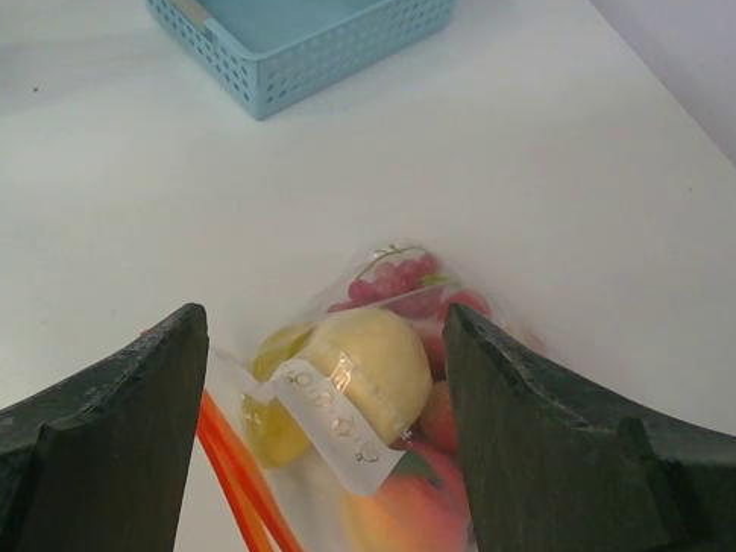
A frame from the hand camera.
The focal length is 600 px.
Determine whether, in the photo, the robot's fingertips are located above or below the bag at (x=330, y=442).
Above
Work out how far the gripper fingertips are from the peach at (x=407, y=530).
0.213 m
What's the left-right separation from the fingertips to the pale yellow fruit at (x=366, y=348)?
Right: 0.021 m
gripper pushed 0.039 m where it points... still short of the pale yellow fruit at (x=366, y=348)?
Yep
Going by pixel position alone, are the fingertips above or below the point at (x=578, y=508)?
Above
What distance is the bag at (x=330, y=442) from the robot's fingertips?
0.166 m
